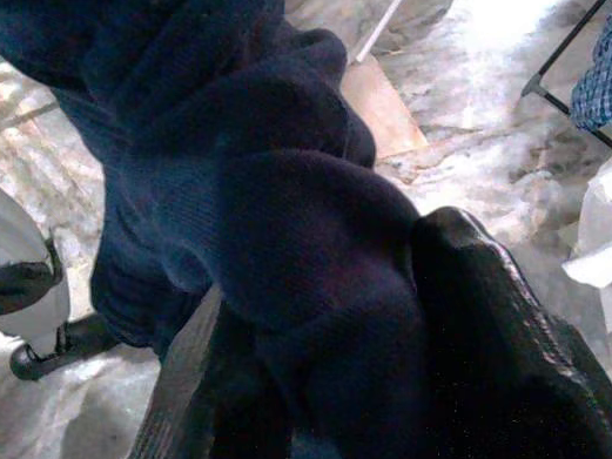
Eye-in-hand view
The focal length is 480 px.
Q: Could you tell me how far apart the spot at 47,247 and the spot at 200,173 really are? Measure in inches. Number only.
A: 21.2
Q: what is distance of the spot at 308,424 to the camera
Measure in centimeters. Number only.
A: 6.7
